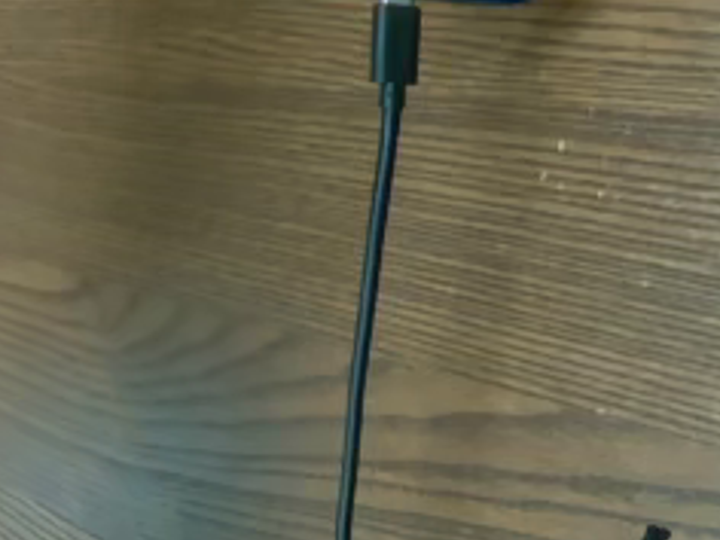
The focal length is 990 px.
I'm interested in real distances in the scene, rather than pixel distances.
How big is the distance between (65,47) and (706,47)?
31.0 centimetres

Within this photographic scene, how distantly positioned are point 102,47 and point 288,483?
0.211 meters

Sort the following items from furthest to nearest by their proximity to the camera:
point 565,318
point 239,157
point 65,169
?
1. point 65,169
2. point 239,157
3. point 565,318

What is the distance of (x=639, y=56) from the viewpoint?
279 mm

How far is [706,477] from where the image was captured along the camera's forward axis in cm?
27.2

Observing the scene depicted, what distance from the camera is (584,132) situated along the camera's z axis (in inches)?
11.50

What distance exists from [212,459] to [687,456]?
0.686ft

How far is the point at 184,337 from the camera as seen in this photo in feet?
1.384

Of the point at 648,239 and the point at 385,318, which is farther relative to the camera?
the point at 385,318

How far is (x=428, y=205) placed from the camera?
0.332m

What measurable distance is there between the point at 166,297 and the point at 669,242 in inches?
8.99

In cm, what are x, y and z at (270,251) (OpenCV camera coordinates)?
(-3.3, -0.7, 38.5)

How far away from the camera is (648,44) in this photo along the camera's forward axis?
27.6cm

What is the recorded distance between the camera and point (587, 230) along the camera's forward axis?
29.3 cm

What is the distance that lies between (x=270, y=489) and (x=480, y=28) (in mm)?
195

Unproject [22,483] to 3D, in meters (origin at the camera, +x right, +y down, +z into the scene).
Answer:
(-0.168, 0.107, 0.513)

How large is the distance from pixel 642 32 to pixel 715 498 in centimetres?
13.4

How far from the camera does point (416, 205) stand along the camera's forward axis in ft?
1.103

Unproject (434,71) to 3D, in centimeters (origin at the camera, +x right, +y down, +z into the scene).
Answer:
(2.5, -6.6, 32.8)

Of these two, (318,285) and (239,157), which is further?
(239,157)

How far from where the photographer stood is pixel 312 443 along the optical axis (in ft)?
1.231

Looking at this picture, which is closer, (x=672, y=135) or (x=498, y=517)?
(x=672, y=135)

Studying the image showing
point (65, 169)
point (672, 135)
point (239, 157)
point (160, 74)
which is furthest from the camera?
point (65, 169)
